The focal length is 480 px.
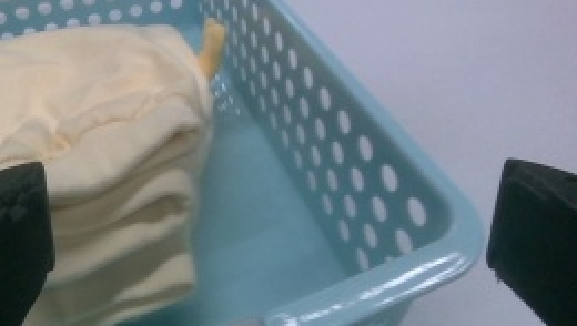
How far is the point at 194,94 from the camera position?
0.21 metres

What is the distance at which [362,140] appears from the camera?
0.573ft

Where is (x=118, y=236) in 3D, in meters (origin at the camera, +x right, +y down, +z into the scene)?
(-0.062, 0.027, 0.171)

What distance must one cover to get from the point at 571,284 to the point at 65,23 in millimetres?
328

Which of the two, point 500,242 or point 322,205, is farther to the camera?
point 322,205

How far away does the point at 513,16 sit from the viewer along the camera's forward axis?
387 millimetres

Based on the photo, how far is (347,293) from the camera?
12.5 centimetres

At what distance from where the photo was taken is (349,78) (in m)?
0.18

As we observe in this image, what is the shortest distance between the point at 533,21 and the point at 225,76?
0.24 m

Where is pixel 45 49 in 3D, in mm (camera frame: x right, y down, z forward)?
(-141, -66, 262)

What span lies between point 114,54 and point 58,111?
1.68 inches

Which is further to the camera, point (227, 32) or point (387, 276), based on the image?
point (227, 32)

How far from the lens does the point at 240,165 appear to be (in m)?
0.26

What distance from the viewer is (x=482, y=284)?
0.738 feet

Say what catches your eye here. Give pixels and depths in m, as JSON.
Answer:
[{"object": "basket", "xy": [373, 174], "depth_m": 0.174}, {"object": "cloth", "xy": [72, 151], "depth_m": 0.172}, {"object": "worktop", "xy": [551, 52], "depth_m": 0.355}]

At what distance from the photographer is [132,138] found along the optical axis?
177mm

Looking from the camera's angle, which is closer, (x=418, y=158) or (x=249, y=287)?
(x=418, y=158)

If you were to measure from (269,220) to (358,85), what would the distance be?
3.51 inches
